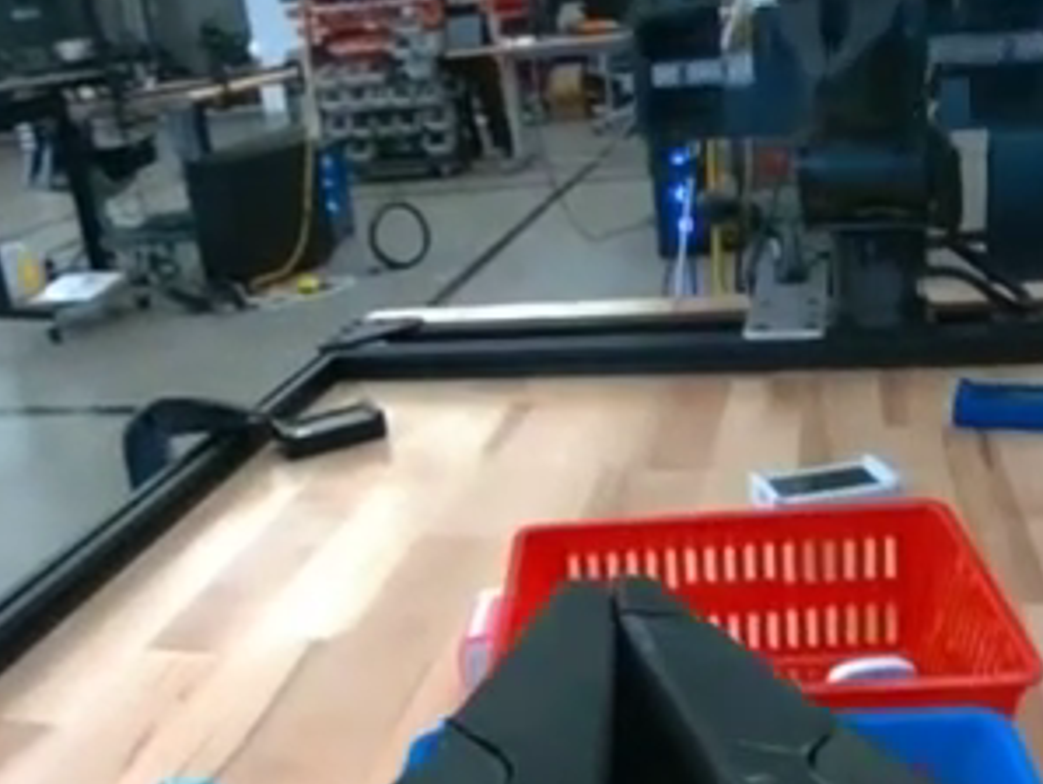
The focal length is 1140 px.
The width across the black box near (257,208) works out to 0.494 m.
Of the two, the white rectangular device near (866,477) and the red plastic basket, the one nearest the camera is the red plastic basket.
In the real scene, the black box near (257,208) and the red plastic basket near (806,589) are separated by 4.044 m, point to point.
